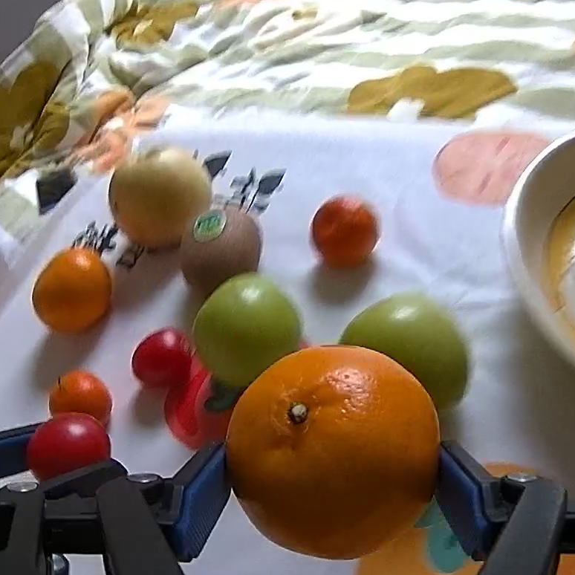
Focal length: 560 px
Input: Camera distance of the orange at (x=334, y=438)? Measure in m. Just the number.
Output: 0.116
Input: How wide do my fingers need to spread to hold the orange at (x=334, y=438)? Measure in m. Just the number.
Output: 0.049
